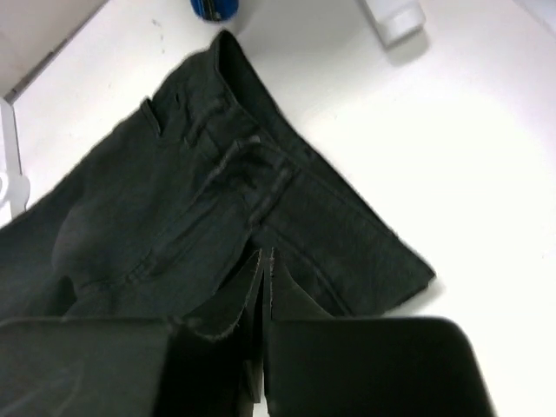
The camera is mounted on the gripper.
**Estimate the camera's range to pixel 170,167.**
~31.7 cm

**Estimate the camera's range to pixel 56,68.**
~50.7 cm

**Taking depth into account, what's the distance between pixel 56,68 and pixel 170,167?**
~34.7 cm

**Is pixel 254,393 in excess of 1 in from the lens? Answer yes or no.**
yes

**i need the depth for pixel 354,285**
~22.3 cm

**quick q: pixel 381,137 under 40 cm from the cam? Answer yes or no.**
yes

